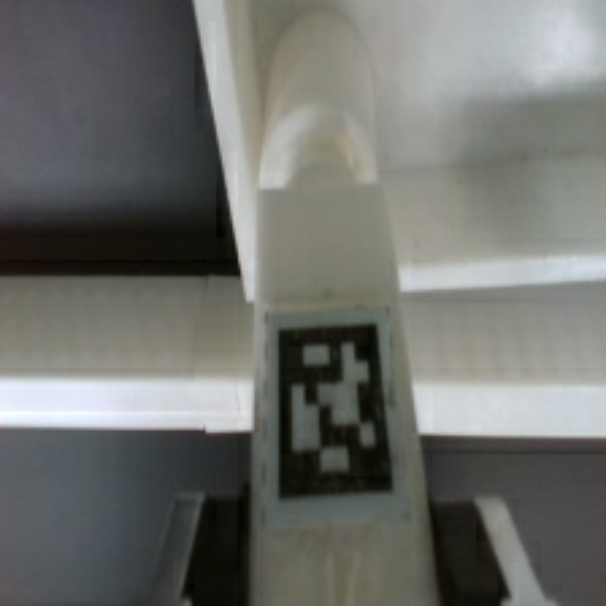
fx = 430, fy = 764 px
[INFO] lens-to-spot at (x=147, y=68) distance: 0.136 metres
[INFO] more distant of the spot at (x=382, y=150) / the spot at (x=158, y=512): the spot at (x=158, y=512)
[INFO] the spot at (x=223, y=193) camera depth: 0.158 metres
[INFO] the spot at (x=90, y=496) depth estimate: 0.270 metres
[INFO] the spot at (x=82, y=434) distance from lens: 0.238 metres
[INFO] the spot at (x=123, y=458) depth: 0.249 metres
